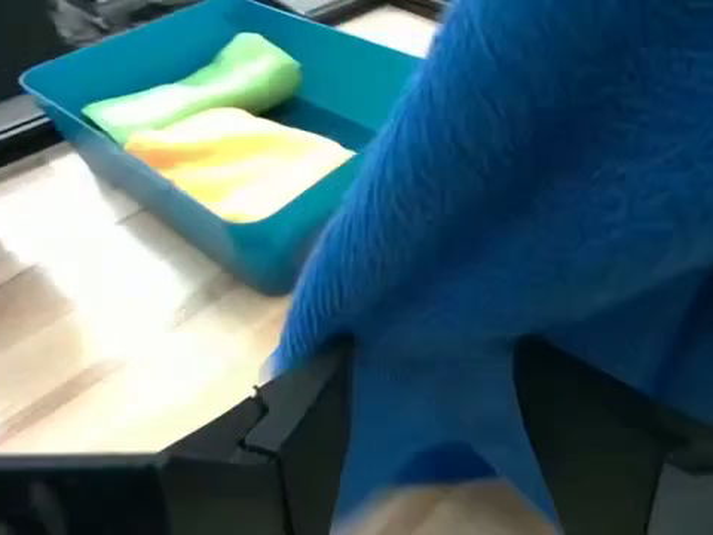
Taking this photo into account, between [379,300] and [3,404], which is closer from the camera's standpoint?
[379,300]

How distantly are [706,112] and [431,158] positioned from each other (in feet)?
0.128

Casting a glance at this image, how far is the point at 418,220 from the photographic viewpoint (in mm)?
83

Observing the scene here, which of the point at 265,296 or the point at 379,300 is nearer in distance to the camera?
the point at 379,300

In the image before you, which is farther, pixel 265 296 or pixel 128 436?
pixel 265 296

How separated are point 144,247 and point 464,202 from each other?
28.9 cm

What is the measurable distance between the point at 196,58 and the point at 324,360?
404mm

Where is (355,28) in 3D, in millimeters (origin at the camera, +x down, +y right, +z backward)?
(-257, 0, -520)

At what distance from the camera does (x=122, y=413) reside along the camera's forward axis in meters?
0.245

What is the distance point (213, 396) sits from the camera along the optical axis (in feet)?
0.807

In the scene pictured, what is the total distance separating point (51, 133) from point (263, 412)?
0.434 meters

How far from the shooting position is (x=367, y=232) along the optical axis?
8.7 centimetres

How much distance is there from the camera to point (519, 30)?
64 mm

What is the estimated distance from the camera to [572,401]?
0.076m

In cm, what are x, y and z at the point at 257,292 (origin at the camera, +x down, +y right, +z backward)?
(1.5, -5.7, -28.8)

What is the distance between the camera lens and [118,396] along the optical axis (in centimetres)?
25.1

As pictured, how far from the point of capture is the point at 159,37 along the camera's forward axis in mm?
403

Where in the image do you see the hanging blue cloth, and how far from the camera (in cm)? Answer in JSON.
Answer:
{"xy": [626, 195], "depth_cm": 7.2}
